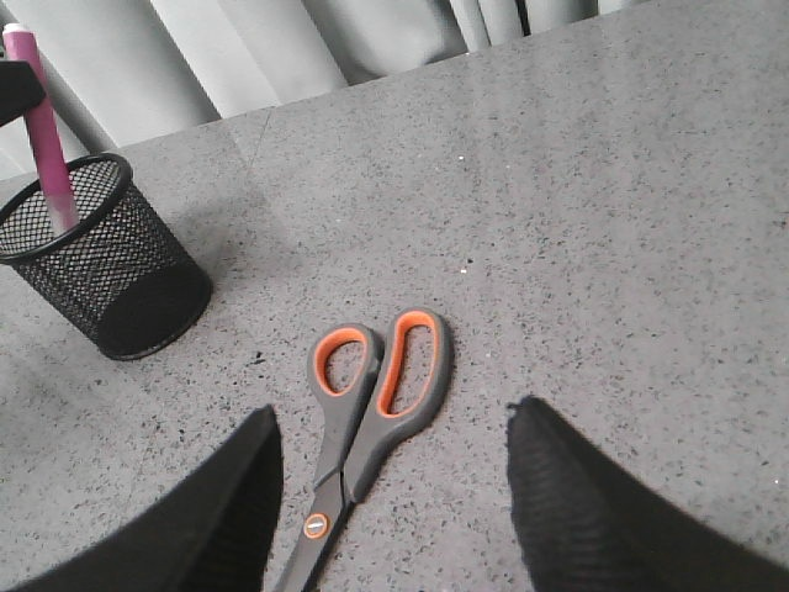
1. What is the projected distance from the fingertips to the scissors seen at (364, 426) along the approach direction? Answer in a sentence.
Moving straight along its axis, the tool tip reaches the level of the scissors seen at (364, 426) after 140 mm.
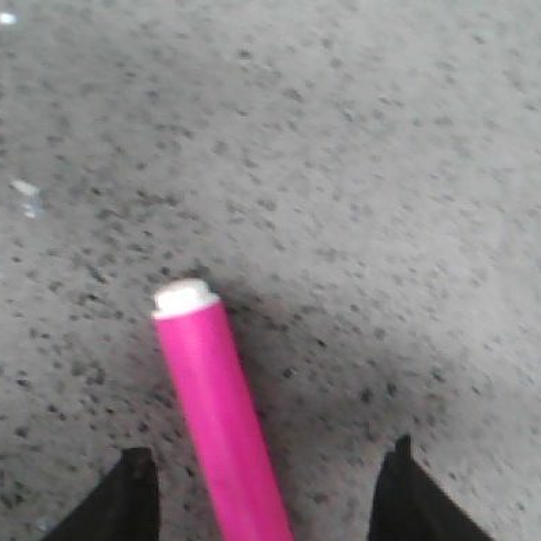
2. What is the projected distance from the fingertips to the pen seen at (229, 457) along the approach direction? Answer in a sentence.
Moving straight along its axis, the tool tip reaches the level of the pen seen at (229, 457) after 34 mm.
